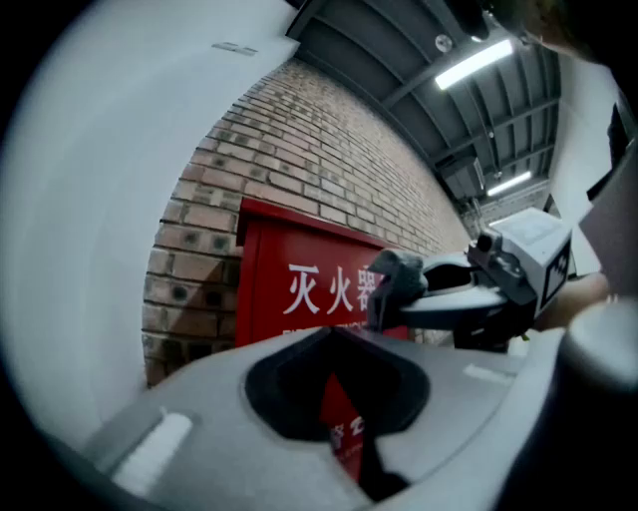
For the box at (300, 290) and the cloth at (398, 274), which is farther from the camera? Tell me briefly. The more distant is the box.
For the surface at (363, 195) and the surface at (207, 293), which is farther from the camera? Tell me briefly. The more distant is the surface at (363, 195).
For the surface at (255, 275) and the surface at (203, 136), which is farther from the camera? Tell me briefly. The more distant is the surface at (203, 136).
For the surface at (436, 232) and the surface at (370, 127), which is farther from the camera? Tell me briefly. The more distant is the surface at (436, 232).
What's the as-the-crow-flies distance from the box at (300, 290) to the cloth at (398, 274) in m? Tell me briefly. It's about 0.12 m.
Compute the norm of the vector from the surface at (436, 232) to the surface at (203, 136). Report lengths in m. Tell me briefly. Somewhere around 1.73 m.
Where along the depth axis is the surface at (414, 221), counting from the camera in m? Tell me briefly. Approximately 0.97 m.
